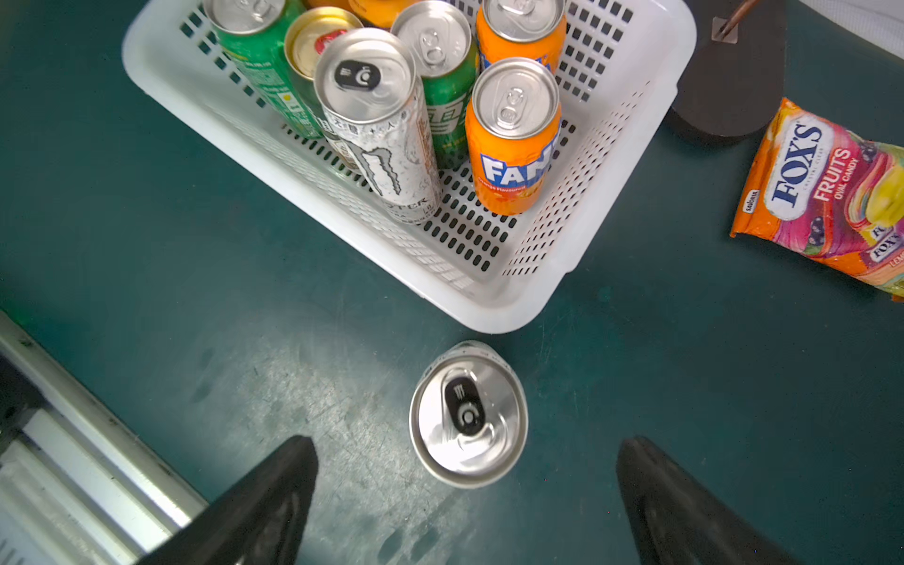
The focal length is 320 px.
- Which sideways error, right or left from the camera's view, does the gripper have when the tall silver can @ [368, 87] is the reference?
A) left B) right
- B) right
- Suppose the orange aluminium Fanta can @ [513, 118] gets carried past the tall silver can @ [368, 87] to its far side. Would it go left or right across the image?
A) left B) right
- A) left
